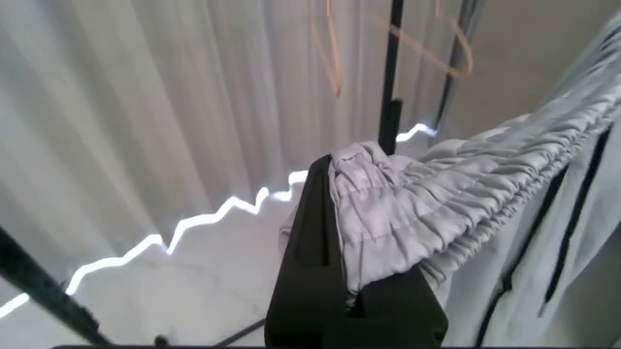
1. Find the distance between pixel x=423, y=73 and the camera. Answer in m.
1.64 meters
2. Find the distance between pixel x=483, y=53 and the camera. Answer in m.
1.43 meters
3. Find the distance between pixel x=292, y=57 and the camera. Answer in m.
1.23 meters
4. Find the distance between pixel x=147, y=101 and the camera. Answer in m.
1.05 meters
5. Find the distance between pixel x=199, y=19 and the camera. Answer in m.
0.98 meters
